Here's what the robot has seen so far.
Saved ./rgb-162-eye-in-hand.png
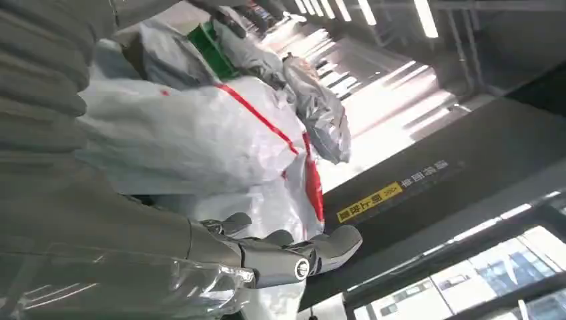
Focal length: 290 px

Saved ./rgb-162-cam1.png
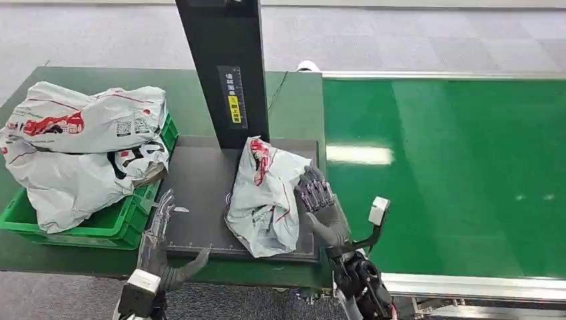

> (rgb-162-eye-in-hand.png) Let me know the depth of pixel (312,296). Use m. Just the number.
0.341
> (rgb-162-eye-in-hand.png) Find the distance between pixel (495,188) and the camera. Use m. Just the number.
0.302
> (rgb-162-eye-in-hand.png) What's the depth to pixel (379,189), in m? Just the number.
0.388
